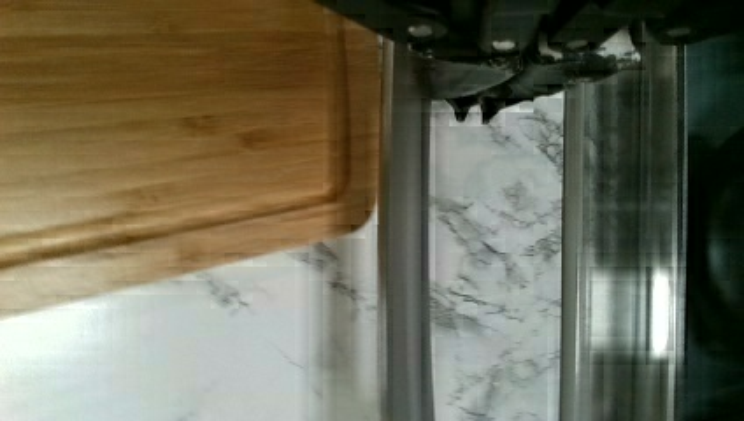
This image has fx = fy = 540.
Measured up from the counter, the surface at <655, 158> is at 4.0 cm.
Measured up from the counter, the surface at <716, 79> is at 4.1 cm.
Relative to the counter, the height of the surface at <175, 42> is 2.1 cm.
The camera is 21.8 cm above the counter.
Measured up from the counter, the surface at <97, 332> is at 0.0 cm.
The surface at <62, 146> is 2.0 cm above the counter.
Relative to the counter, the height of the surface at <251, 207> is 2.0 cm.
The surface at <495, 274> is 0.0 cm above the counter.
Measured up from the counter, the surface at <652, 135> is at 3.8 cm.
